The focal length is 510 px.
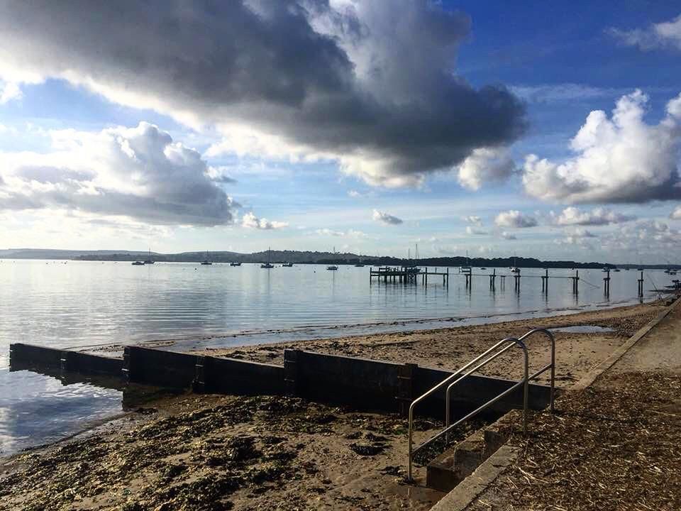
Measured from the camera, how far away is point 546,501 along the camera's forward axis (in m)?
4.32

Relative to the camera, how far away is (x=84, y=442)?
10500 mm

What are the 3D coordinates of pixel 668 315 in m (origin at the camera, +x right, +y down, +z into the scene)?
(14.57, 2.66, 22.53)

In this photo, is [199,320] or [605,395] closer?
[605,395]

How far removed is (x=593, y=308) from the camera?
52.2 metres

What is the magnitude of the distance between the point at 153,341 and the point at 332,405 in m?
17.0

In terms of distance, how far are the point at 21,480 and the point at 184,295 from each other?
177 ft

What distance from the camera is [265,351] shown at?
20.9 metres

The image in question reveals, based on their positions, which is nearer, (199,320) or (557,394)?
(557,394)

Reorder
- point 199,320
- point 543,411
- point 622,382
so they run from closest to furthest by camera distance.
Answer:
point 543,411 → point 622,382 → point 199,320

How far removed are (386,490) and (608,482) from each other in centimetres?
313

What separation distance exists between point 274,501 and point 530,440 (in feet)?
11.5

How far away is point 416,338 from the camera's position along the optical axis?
2550cm

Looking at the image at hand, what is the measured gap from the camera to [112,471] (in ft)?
27.9

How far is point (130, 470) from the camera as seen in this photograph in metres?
8.42

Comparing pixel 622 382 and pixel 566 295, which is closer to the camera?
pixel 622 382

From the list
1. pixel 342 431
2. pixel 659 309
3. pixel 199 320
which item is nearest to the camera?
pixel 342 431

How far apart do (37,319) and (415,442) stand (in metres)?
34.9

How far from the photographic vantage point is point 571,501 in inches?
170

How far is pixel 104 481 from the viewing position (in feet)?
26.7

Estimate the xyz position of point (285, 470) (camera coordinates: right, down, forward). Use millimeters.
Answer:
(-857, 3357, 7910)

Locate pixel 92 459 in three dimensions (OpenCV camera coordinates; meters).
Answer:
(-4.57, 3.76, 9.34)

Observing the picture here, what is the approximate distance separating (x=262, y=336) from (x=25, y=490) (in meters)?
19.6
